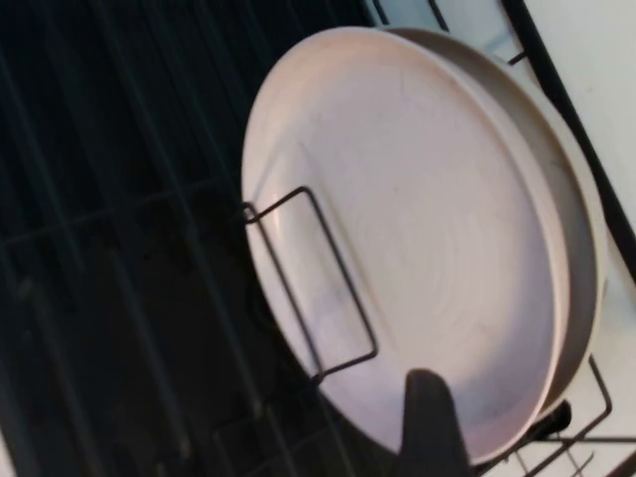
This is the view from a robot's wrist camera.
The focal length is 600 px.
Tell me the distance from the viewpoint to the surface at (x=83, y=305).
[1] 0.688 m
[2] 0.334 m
[2]
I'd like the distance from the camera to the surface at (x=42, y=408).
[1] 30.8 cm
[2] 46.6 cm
[1]
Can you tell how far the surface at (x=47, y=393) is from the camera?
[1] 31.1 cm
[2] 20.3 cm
[1]
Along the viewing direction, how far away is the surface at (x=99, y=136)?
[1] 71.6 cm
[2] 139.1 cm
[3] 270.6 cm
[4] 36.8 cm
[4]
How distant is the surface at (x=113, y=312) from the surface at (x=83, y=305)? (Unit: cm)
1.6 cm
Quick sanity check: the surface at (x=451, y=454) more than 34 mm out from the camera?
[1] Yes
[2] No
[1]
